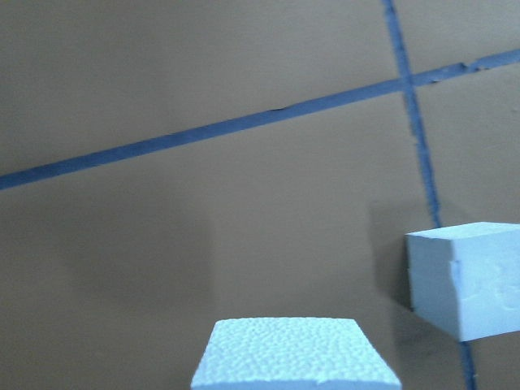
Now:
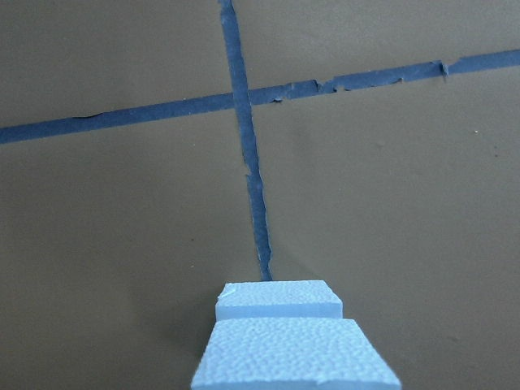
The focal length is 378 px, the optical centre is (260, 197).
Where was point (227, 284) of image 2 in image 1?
[407, 234]
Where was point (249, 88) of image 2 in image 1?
[411, 73]
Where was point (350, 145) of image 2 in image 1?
[493, 114]
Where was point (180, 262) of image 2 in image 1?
[369, 219]
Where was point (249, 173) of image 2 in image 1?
[416, 142]
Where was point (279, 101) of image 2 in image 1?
[436, 81]
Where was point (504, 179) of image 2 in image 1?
out of view
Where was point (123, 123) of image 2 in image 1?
[313, 110]
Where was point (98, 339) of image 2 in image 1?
[310, 287]
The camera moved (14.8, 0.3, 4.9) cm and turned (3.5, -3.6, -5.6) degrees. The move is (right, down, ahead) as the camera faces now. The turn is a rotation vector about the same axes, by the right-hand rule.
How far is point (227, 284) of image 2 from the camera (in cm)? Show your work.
Same point in image 1: (407, 234)
Lens distortion: small
With the camera's turn undone = (407, 234) rotated by (-3.5, 3.6, 5.6) degrees = (431, 275)
Shift in x = 431 − 227 = 204 px
Pixels from centre = 431 − 260 = 171 px
Depth = (focal length × move right − pixels from centre × move ahead) ÷ shift = (378 × 14.8 − 171 × 4.9) ÷ 204 = (5594.4 − 837.9) ÷ 204 = 4756.5 ÷ 204 = 23.3 cm
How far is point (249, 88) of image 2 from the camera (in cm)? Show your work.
Same point in image 1: (411, 73)
Lens distortion: small
With the camera's turn undone = (411, 73) rotated by (-3.5, 3.6, 5.6) degrees = (447, 111)
Shift in x = 447 − 249 = 198 px
Pixels from centre = 447 − 260 = 187 px
Depth = (focal length × move right − pixels from centre × move ahead) ÷ shift = (378 × 14.8 − 187 × 4.9) ÷ 198 = (5594.4 − 916.3) ÷ 198 = 4678.1 ÷ 198 = 23.6 cm
